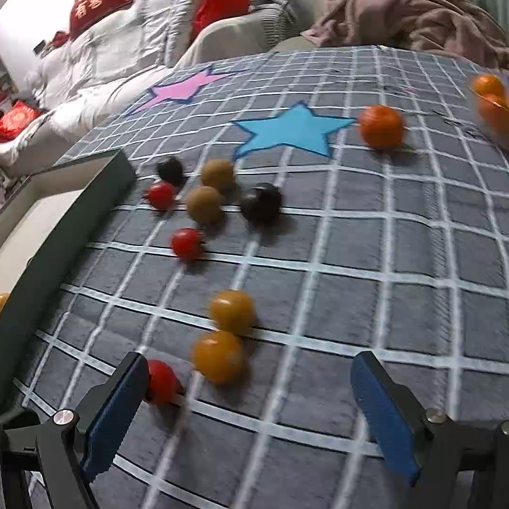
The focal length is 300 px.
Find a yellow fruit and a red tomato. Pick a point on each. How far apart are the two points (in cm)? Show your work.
Yellow fruit: at (219, 357), depth ≈ 12.0 cm
Red tomato: at (163, 382), depth ≈ 12.3 cm
Offset in the image plane ≈ 3.0 cm
Depth offset = 12.3 - 12.0 = 0.3 cm
Distance = √(offset in the image plane² + depth offset²) = √(3.0² + 0.3²) = 3.0 cm
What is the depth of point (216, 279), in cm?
16.8
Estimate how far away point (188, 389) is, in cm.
13.3
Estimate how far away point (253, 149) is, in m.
0.24
